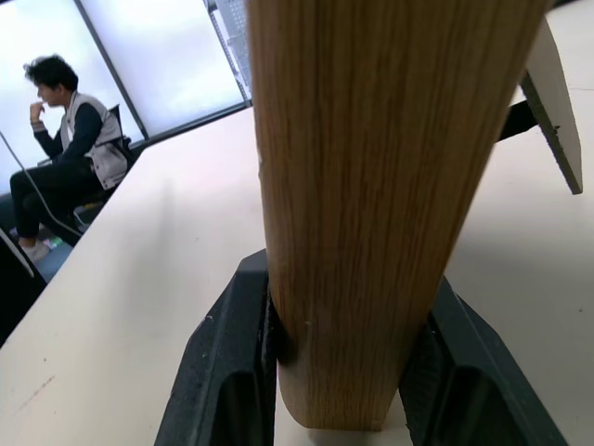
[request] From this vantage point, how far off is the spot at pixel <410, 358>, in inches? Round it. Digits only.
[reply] 3
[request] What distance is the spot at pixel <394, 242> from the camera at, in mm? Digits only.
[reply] 54
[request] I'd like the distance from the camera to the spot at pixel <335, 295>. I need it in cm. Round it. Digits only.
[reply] 6
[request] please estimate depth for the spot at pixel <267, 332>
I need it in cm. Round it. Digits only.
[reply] 6
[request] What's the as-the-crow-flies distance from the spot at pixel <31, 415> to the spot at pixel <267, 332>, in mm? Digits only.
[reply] 153
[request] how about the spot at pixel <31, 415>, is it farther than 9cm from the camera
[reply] yes
